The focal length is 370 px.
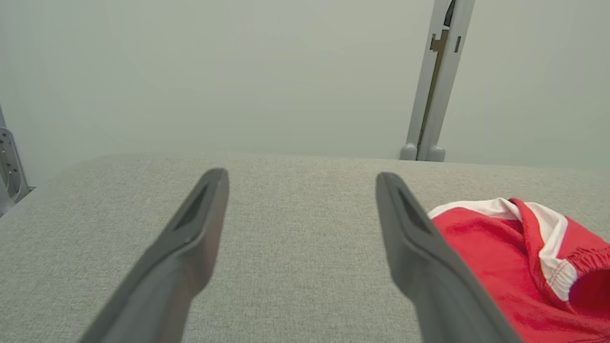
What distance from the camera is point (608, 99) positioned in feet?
2.912

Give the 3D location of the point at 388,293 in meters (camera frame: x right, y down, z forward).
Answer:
(0.067, 0.099, 0.305)

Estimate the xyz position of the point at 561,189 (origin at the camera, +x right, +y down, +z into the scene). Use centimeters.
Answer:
(33.7, 2.4, 49.4)

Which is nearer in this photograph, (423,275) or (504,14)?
(423,275)

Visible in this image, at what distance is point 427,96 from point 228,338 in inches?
30.41

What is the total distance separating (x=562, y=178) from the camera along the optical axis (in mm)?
530

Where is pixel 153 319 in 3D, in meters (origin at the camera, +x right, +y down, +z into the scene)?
(-0.027, 0.026, 0.065)

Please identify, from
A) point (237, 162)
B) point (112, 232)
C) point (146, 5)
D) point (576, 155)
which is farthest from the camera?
point (576, 155)

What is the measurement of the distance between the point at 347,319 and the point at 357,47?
2.186 ft

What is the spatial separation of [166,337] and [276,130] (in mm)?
841

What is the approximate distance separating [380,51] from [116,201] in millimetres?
643

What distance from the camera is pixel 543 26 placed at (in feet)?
2.657

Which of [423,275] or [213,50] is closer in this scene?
[423,275]

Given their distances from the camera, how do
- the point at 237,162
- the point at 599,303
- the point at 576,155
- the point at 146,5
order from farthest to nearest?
the point at 576,155 > the point at 146,5 > the point at 237,162 > the point at 599,303

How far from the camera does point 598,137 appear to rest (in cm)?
93.3

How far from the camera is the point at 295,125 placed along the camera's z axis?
89.5 cm

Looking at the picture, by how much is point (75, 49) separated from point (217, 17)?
1.062 feet

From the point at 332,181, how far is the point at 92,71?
658 millimetres

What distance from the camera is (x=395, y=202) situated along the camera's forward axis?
96mm

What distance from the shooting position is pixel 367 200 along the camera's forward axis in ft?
1.391

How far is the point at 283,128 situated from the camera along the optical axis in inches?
35.29

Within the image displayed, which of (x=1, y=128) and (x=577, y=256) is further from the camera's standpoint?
(x=1, y=128)

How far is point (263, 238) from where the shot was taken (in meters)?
0.352
